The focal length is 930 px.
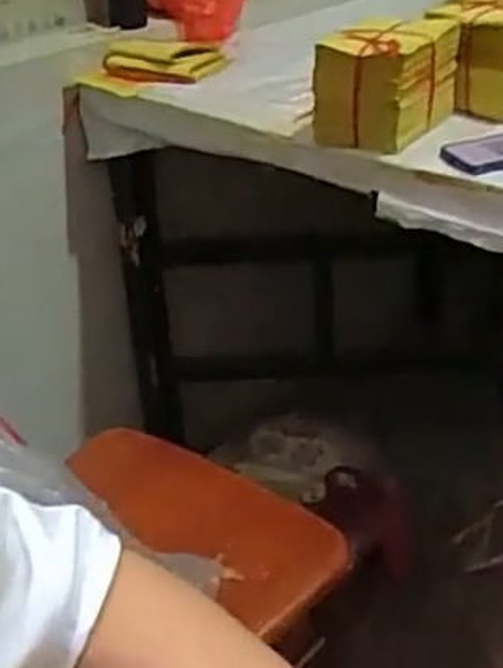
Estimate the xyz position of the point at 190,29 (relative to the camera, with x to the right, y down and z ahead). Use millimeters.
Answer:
(-107, -537, 1607)

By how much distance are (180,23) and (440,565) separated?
1058 millimetres

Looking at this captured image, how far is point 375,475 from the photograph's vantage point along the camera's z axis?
1.688 metres

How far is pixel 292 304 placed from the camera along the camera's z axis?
5.236 feet

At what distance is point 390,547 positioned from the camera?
1.697 meters

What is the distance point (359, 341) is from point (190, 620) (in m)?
1.236

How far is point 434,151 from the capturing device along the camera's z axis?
3.539 ft

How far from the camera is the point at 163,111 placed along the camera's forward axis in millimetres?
1386

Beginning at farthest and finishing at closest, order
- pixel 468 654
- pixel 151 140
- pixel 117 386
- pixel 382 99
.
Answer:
pixel 117 386 > pixel 468 654 > pixel 151 140 > pixel 382 99

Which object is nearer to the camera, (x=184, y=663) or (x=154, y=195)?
(x=184, y=663)

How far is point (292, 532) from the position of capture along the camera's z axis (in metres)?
1.133

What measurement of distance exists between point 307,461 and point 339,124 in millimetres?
606

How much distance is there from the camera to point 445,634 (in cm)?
166.7

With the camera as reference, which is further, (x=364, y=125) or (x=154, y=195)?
(x=154, y=195)

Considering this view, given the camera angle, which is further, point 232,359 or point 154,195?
point 232,359

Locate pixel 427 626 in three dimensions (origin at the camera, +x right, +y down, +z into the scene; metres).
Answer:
(0.309, 0.514, 1.676)

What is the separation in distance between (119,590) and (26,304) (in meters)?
1.578

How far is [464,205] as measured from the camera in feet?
3.281

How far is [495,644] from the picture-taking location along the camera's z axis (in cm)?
164.4

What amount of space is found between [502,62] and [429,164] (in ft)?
0.517

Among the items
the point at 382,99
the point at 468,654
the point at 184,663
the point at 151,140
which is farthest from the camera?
the point at 468,654

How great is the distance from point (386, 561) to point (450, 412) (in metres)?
0.304

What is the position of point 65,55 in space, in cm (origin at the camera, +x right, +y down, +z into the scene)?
(-29.7, -44.5, 145.4)
